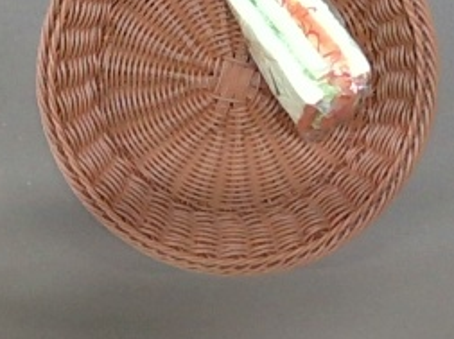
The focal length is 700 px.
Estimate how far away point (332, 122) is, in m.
0.508
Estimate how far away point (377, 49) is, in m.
0.536
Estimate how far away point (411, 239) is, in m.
0.591
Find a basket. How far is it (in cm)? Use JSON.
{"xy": [174, 144], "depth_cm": 56.4}
